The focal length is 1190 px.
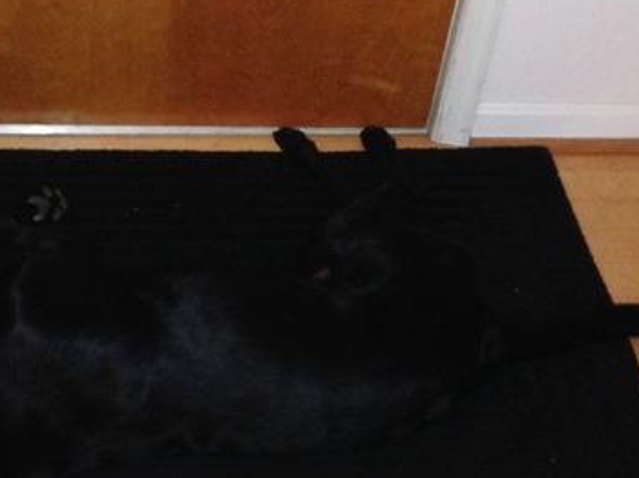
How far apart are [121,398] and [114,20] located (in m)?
0.91

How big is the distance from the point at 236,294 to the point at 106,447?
304 millimetres

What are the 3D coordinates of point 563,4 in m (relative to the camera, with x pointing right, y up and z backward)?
(0.49, 0.47, -2.47)

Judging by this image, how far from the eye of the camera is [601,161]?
2726 millimetres

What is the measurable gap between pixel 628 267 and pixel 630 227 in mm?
129

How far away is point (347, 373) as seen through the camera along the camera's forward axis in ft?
5.88

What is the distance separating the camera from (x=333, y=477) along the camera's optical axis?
1986 mm

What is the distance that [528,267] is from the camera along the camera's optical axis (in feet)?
7.93

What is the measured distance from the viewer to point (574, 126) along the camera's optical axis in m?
2.69

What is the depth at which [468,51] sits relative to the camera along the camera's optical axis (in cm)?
249

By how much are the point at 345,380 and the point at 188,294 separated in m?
0.27

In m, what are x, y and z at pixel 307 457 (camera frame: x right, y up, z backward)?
(-0.02, -0.36, -2.00)

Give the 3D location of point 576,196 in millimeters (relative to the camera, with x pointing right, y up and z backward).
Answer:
(543, 91, -2623)

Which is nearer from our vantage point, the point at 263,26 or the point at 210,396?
the point at 210,396

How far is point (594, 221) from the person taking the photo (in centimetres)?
258

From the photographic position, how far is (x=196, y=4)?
2.35m

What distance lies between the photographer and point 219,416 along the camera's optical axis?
1762 mm

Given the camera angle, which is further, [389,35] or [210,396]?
[389,35]

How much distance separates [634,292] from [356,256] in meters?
0.70

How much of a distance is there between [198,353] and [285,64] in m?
0.93
